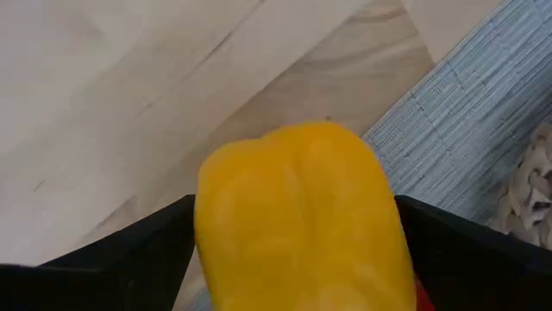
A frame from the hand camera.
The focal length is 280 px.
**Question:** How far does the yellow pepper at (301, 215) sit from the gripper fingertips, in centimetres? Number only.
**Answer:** 2.5

